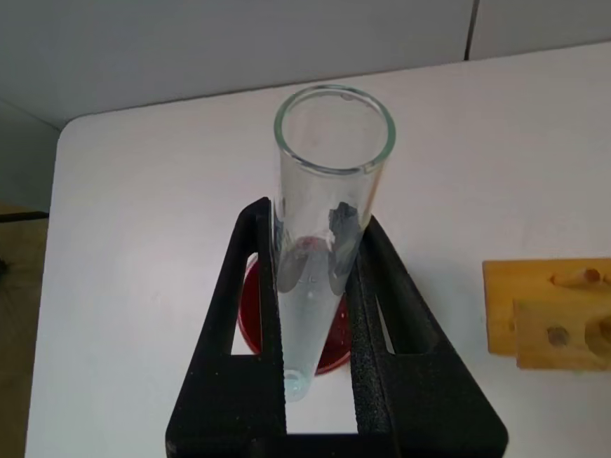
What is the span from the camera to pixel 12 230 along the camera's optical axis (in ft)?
4.744

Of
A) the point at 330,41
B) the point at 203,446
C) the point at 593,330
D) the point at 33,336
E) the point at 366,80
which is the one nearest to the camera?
the point at 203,446

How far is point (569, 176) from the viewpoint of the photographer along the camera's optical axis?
334 millimetres

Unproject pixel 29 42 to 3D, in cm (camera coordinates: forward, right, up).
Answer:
(31.8, -20.5, 13.9)

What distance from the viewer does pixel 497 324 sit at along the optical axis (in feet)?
1.040

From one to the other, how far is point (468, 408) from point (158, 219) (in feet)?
1.220

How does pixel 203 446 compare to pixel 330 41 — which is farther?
pixel 330 41

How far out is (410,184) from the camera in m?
0.361

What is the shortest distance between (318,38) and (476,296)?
21.8cm

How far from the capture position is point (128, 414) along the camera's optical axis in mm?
375

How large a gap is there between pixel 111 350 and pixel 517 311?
1.068 ft

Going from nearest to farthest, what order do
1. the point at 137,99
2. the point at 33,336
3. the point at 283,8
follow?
the point at 283,8
the point at 137,99
the point at 33,336

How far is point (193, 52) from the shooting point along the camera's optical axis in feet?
1.123

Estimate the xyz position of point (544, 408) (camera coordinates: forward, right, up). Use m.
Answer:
(0.310, 0.157, -0.119)

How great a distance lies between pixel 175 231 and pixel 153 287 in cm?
5.4

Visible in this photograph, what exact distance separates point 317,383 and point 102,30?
0.991 feet

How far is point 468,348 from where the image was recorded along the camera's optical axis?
0.328 m

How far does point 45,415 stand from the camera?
39.3 centimetres

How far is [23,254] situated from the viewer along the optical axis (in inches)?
55.79

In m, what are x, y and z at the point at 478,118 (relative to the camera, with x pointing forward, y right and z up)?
(0.358, 0.131, 0.085)

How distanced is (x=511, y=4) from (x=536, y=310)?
0.195 metres

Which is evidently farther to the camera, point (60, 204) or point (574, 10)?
point (60, 204)

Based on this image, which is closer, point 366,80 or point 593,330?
point 593,330
